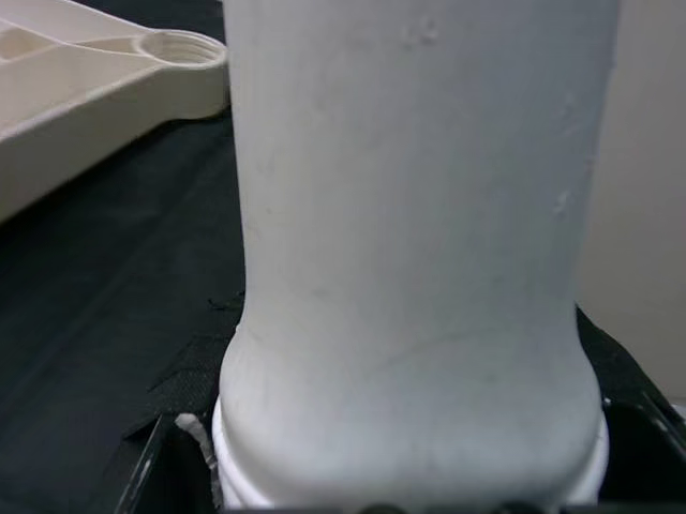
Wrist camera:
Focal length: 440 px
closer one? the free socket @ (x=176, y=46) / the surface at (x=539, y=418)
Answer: The surface at (x=539, y=418), I think.
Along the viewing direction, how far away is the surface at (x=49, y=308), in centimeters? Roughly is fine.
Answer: Estimated at 16 cm.
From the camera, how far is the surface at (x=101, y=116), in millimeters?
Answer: It's 220 mm away.
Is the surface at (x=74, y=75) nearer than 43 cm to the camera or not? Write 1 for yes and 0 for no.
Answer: 1
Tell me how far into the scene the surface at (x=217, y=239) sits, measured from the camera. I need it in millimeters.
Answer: It's roughly 201 mm from the lens.
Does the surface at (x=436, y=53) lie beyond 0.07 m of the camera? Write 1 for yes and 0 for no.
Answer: 0
